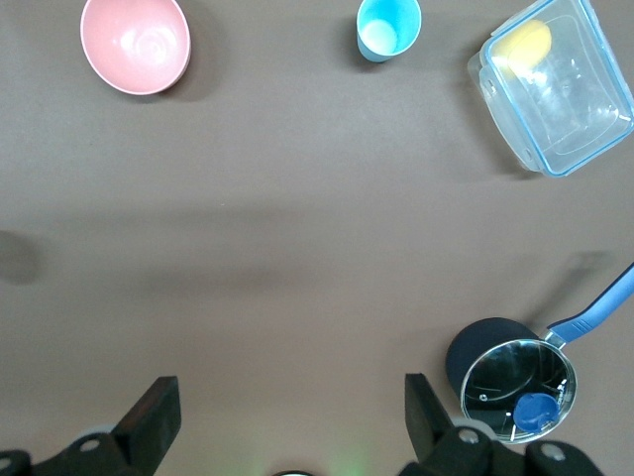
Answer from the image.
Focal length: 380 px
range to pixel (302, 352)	64.2 cm
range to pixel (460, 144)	56.8 cm
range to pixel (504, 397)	60.8 cm
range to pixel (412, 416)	13.6 cm
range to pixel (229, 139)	56.4 cm
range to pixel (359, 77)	54.7 cm
